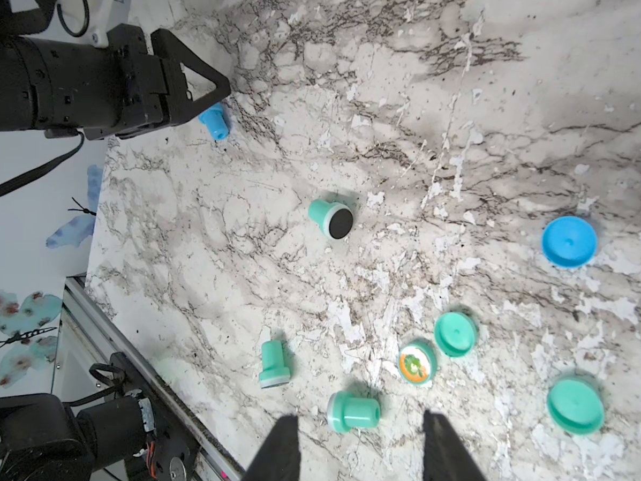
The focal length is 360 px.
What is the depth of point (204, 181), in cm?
39.6
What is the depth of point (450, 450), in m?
0.080
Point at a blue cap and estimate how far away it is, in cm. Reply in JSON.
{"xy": [568, 241], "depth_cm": 20.0}
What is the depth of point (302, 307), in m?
0.311
